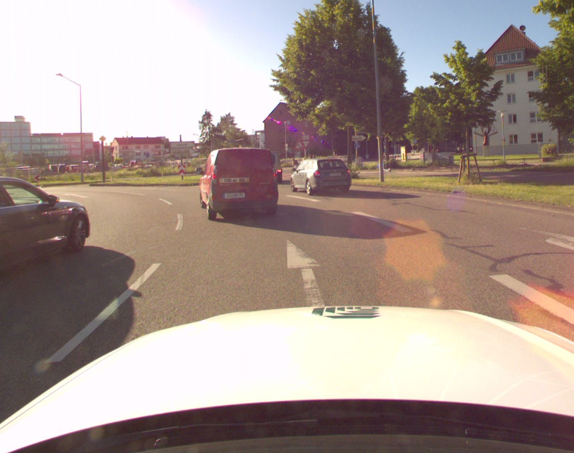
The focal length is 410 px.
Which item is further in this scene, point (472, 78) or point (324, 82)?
point (324, 82)

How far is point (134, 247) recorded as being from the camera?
780cm

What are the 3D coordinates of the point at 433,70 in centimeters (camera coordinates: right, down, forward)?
(632, -653, 1615)

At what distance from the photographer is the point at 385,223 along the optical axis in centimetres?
854

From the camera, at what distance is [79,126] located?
1661 inches

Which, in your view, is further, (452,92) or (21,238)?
(452,92)

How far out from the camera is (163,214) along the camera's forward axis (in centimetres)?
1228

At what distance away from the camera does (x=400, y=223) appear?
27.8ft

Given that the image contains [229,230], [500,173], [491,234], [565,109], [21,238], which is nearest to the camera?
[21,238]

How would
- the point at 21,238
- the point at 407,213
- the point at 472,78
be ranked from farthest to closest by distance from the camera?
the point at 472,78, the point at 407,213, the point at 21,238

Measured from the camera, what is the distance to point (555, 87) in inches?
689

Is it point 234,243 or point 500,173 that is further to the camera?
point 500,173

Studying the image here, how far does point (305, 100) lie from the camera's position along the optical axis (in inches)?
973

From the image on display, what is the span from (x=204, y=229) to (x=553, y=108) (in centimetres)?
2055

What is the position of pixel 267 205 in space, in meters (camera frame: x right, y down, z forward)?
(-0.41, -0.53, 10.04)

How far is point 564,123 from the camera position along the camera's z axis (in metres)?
18.9

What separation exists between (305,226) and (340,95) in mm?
13487

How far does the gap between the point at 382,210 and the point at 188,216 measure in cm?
511

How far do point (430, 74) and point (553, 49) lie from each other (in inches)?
290

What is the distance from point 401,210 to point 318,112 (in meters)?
18.2

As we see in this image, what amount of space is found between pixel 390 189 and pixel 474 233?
9.30 m

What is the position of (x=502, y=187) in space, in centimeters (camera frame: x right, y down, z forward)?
(753, -125, 1342)

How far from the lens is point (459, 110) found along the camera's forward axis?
15860 mm
